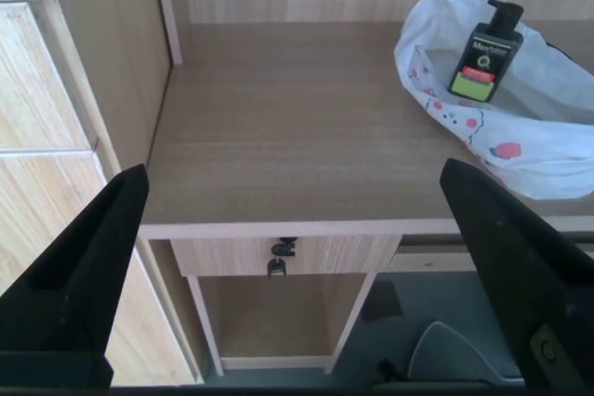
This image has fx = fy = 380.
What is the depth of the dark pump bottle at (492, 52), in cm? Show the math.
Physical size ≈ 6.4 cm
Opposite edges: (468, 40), (511, 62)
Size in pixels = √((511 - 468)² + (62 - 40)²) = 48 px
Depth = focal length · physical size / size in pixels = 380 · 6.4 / 48 = 50.7 cm
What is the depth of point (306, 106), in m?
0.57
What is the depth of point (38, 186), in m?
0.38
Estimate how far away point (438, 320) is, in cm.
108.1
